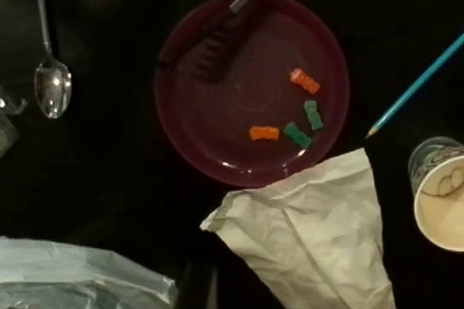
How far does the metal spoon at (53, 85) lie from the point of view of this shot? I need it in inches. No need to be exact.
Its depth is about 24 in.

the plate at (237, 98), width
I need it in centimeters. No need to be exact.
I'd estimate 19 cm.

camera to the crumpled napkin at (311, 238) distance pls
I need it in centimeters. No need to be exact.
66 cm.

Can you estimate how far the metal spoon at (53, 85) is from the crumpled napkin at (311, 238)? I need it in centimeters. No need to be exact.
roughly 30 cm

